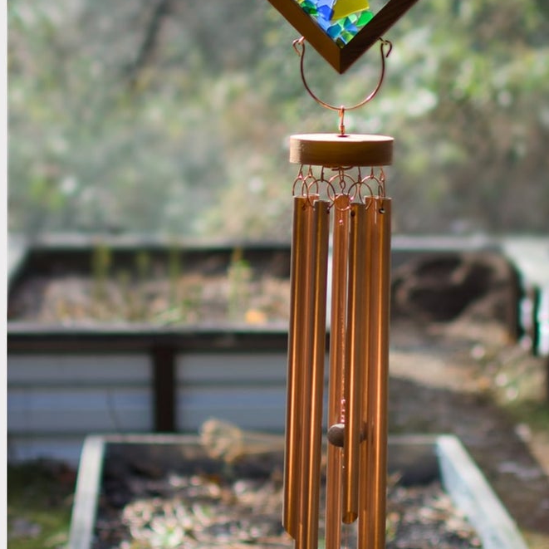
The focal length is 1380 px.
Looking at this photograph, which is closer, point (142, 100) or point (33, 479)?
point (33, 479)

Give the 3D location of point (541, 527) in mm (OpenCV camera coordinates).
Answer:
(1088, 1034, 5548)

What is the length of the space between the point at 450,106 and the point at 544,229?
4.33ft

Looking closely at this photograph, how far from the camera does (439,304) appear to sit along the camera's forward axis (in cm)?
880

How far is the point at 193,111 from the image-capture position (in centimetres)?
1086

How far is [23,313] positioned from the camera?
7084 mm

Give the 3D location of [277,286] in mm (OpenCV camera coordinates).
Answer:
(19, 64, 7572)

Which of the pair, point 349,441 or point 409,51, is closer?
point 349,441

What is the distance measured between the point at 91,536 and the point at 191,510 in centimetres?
61

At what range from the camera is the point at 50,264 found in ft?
26.2

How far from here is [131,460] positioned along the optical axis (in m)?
5.33

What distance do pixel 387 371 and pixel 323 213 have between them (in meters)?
0.31

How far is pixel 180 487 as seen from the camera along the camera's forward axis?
17.0 feet

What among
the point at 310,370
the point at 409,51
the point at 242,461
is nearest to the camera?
the point at 310,370

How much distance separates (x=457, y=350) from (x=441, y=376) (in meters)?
0.49

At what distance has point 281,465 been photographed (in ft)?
18.1

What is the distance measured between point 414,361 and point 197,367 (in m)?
2.16

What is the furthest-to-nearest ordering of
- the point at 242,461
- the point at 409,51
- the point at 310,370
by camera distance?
the point at 409,51, the point at 242,461, the point at 310,370

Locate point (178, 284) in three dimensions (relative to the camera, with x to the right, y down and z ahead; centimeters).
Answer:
(-52, 5, 751)

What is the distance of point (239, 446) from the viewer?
17.0 ft

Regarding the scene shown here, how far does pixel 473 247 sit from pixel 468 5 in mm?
2202

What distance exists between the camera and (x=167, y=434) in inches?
238

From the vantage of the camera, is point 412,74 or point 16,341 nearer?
point 16,341
